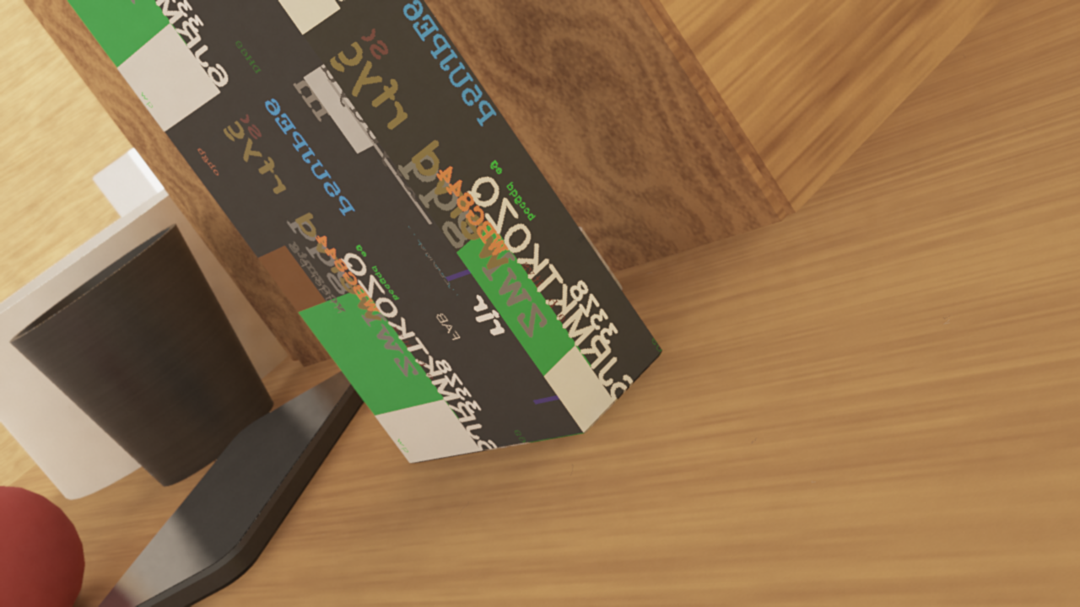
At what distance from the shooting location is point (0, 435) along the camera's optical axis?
429.6 centimetres

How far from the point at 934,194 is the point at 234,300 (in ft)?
1.404

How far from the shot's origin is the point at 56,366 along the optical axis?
625 millimetres

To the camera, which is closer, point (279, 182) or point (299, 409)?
point (279, 182)

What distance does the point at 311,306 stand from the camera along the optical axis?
17.33 inches

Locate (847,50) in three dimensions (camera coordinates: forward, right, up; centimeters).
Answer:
(47.0, 9.3, 7.6)

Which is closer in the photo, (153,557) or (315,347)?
(153,557)

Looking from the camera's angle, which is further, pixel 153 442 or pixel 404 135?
pixel 153 442

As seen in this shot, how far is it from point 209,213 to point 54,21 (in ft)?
0.335

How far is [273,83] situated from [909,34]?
0.690 ft

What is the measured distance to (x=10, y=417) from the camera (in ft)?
2.456

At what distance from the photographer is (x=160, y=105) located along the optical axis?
42.6cm

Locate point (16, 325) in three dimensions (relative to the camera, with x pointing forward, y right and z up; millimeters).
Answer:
(712, -239, -10)

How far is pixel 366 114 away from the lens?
0.369 meters

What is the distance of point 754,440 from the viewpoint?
12.69 inches

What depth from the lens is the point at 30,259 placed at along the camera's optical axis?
4.139m

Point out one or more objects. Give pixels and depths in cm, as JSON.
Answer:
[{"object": "cup", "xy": [151, 359], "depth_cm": 62.3}]

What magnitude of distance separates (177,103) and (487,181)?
94mm
